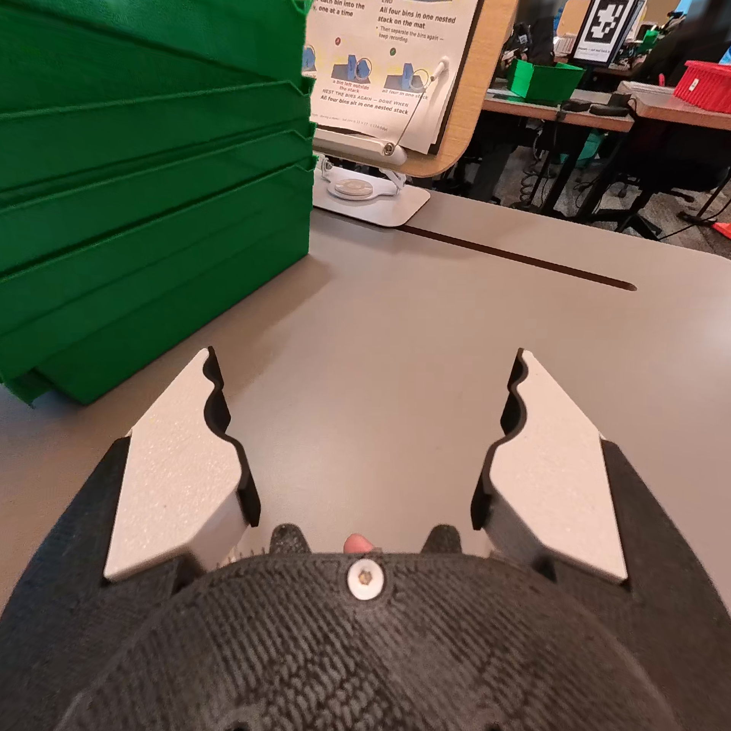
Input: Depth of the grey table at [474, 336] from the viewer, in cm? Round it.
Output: 30 centimetres
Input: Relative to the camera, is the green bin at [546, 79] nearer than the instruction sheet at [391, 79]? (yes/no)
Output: No
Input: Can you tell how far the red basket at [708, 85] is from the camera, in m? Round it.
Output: 1.10 metres
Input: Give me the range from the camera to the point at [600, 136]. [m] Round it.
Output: 2.79 metres
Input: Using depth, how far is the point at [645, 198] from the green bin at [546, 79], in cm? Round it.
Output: 108 centimetres
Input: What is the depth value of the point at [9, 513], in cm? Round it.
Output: 17 centimetres
